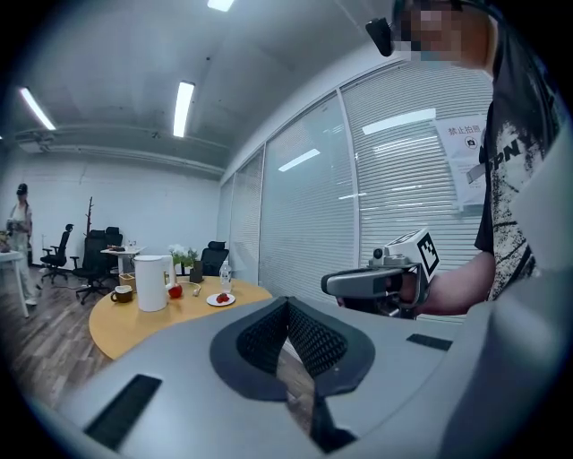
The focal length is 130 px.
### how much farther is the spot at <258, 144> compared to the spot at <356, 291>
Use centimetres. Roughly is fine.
It's 168 cm farther away.

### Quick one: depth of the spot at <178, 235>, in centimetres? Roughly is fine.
Around 279 cm.

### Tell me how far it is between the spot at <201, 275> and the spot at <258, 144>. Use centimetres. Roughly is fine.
Best guess: 189 cm.

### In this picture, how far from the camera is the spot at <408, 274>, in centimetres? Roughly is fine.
It's roughly 14 cm from the lens.

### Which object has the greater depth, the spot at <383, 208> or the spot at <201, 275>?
The spot at <201, 275> is more distant.

